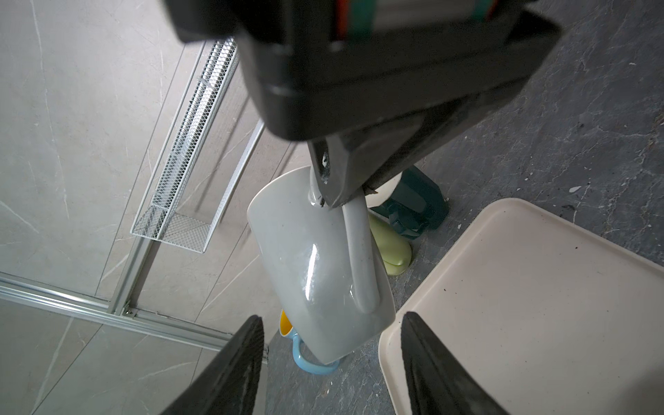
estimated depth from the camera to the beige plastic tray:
20.9 centimeters
